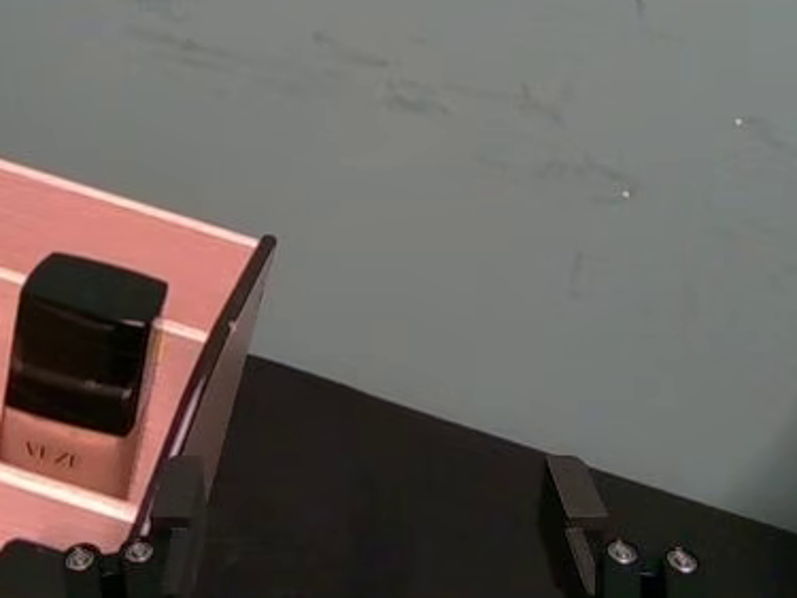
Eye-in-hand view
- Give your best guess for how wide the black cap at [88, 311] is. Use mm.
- 37 millimeters
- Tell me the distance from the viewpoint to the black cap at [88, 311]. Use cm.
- 22.7 centimeters
